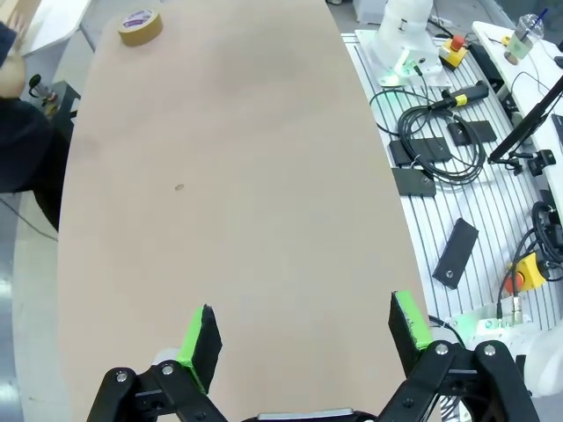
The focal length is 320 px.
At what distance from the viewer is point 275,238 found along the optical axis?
473 mm

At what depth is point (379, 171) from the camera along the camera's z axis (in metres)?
0.513

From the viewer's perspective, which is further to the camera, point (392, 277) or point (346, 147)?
point (346, 147)

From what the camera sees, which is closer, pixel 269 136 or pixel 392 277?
pixel 392 277

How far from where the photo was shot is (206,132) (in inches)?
21.18

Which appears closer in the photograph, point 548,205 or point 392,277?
point 392,277

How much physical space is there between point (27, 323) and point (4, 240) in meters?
0.538

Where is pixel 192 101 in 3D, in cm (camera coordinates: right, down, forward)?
(-16.5, -21.5, 56.3)

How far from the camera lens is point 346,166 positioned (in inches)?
20.32

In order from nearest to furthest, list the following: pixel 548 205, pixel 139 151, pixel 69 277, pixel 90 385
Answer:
pixel 90 385
pixel 69 277
pixel 139 151
pixel 548 205

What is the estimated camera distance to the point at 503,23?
2.075m

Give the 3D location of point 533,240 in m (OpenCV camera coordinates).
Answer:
(0.639, 0.065, 0.615)

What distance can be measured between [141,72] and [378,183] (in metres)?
0.536

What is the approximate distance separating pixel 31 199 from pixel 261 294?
1764 mm

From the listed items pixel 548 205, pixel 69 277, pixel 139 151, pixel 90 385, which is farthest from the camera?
pixel 548 205

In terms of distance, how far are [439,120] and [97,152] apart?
2.610 feet

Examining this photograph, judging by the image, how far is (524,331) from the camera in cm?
44.7

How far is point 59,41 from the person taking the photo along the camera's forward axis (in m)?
0.699

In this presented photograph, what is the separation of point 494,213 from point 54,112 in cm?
173.4

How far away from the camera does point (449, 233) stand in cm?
62.9

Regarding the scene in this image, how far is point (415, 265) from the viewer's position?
459 millimetres

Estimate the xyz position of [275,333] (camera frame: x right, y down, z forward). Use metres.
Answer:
(-0.005, 0.168, 0.427)

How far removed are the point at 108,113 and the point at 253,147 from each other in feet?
1.041
